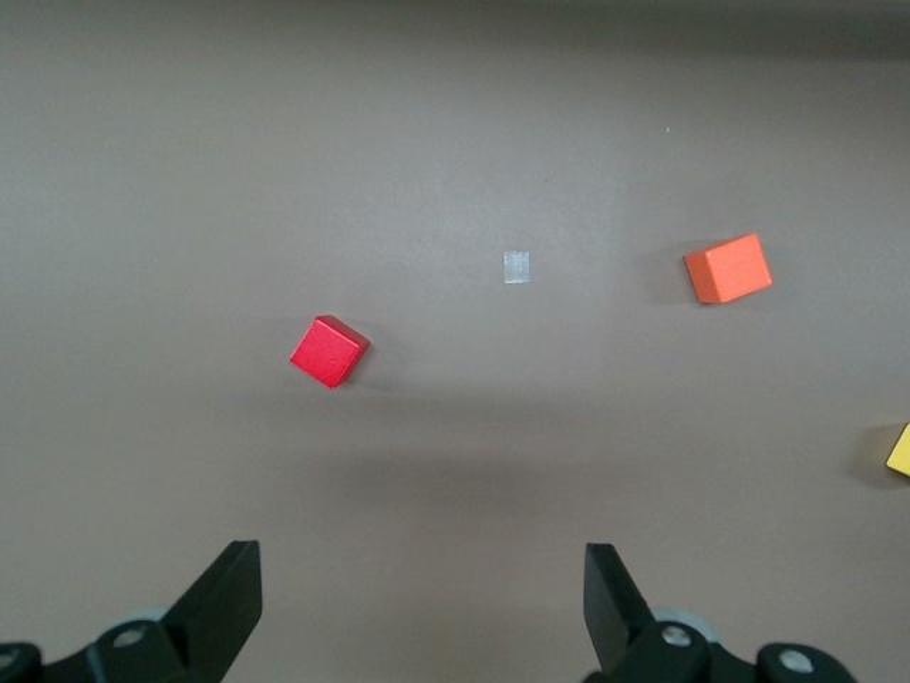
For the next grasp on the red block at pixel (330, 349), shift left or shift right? left
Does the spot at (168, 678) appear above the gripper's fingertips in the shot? no
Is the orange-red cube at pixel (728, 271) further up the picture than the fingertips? yes
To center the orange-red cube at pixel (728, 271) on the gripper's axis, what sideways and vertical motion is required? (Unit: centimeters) right by 25.0 centimeters / up by 10.2 centimeters
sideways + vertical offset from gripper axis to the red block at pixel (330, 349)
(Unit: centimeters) left by 10.5 centimeters / up by 3.2 centimeters
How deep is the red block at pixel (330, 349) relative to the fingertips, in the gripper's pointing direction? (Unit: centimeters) 33.2 centimeters
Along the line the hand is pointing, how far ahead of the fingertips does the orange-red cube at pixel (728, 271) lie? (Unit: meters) 0.335 meters
